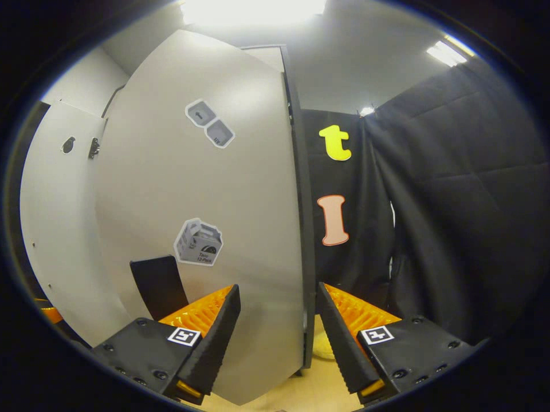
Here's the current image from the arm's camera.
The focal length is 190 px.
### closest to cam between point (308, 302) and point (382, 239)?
Point (308, 302)

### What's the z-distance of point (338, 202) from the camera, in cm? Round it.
101 cm

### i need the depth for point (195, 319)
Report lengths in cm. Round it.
8 cm

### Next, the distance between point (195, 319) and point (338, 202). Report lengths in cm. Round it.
102 cm

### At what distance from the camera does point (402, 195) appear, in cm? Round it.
82 cm

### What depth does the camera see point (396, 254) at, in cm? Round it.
87 cm

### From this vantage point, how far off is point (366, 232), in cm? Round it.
100 cm

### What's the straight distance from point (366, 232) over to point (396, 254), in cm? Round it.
25 cm

